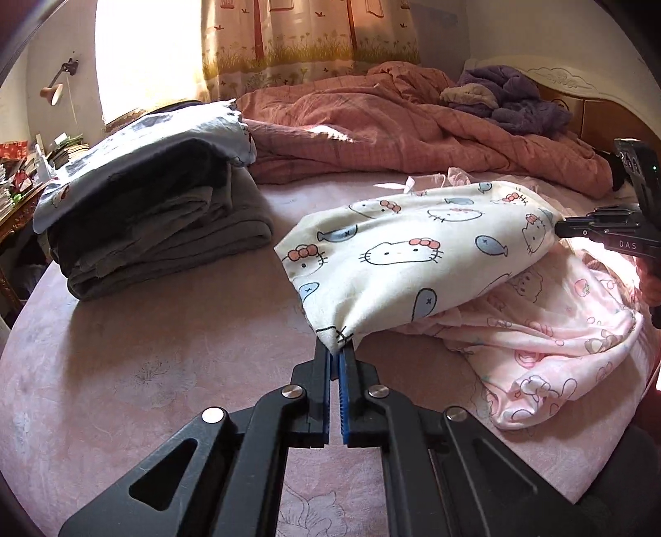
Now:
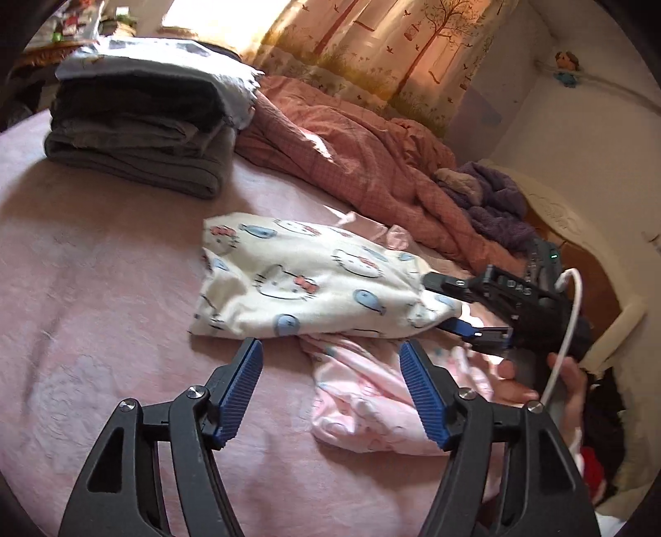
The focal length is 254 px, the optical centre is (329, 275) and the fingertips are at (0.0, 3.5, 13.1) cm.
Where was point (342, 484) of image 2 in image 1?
[537, 457]
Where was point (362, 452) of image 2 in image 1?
[545, 420]
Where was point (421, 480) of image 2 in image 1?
[595, 415]
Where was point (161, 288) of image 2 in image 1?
[282, 368]
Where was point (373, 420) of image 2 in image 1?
[545, 391]
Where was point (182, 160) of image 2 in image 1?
[215, 226]
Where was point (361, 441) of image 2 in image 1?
[542, 412]
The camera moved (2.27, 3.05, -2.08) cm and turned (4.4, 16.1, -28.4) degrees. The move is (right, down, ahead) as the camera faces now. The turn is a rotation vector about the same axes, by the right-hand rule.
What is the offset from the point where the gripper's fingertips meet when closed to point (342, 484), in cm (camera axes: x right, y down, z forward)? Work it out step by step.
In image 1: (537, 457)
Lens distortion: too large to triangulate
Depth by eye ≈ 11.5 cm
Right of the camera ≈ 0.8 cm
Down from the camera ≈ 12.6 cm
From the fingertips = (right, down, depth) − fingertips = (0.8, 12.6, 11.5) − (0.0, 3.5, 13.1) = (0.8, 9.1, -1.6) cm
Would closing now pinch that exact spot? no
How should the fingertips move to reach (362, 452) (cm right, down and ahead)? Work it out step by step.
In image 1: (545, 420)
Lens distortion: too large to triangulate
Depth by eye ≈ 12.7 cm
Right of the camera ≈ 2.0 cm
Down from the camera ≈ 10.8 cm
From the fingertips = (right, down, depth) − fingertips = (2.0, 10.8, 12.7) − (0.0, 3.5, 13.1) = (2.0, 7.3, -0.4) cm
Would closing now pinch that exact spot? no
